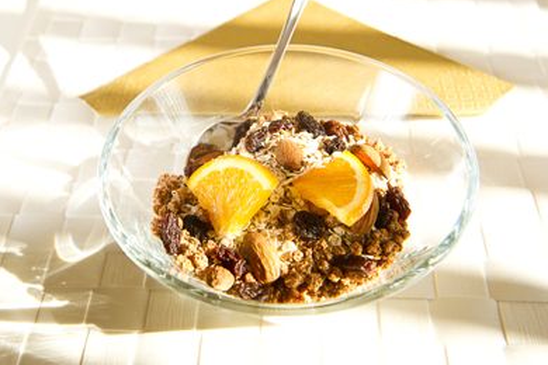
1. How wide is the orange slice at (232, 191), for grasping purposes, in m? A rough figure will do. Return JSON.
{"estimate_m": 0.04}
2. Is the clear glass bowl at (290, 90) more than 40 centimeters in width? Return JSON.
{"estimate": false}
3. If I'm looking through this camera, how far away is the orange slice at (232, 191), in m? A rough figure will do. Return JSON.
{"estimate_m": 0.53}
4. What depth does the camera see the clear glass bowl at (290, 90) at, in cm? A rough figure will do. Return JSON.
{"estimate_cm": 62}
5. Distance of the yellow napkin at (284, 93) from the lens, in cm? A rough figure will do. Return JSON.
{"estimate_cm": 62}
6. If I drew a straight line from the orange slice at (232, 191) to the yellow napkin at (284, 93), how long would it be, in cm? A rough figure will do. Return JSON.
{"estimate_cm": 10}
